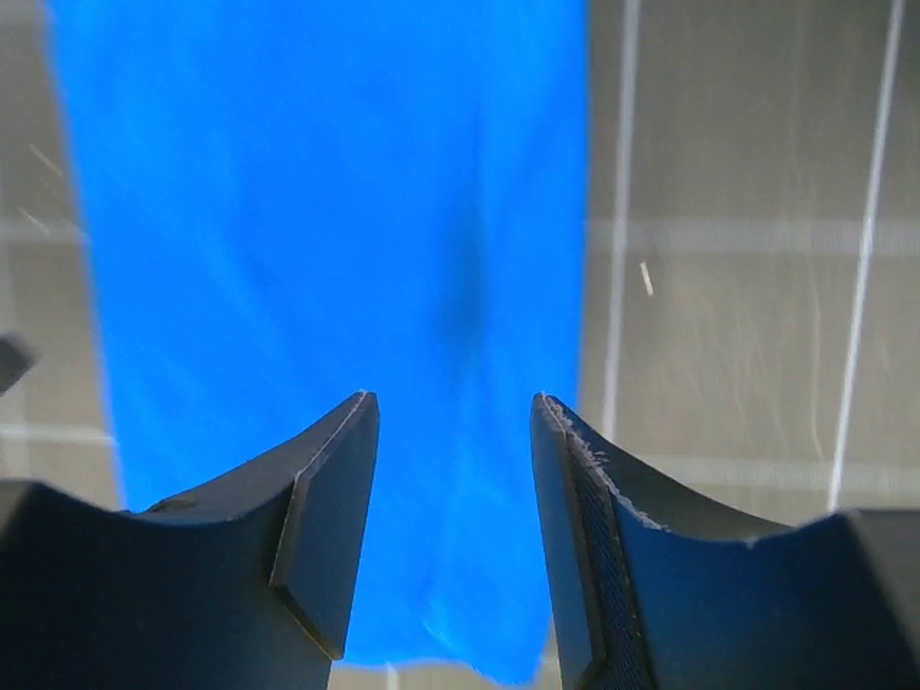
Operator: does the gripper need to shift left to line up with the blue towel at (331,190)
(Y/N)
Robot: Y
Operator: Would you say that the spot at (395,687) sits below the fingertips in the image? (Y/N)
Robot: Y
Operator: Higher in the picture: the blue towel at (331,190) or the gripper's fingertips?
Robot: the blue towel at (331,190)
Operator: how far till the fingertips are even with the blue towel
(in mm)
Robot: 142 mm
